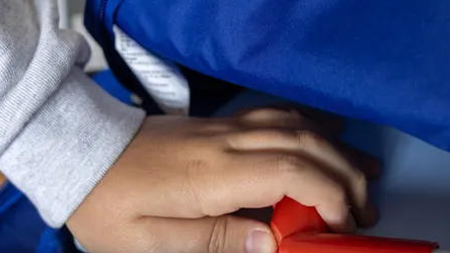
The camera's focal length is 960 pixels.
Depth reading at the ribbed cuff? 35.4 centimetres
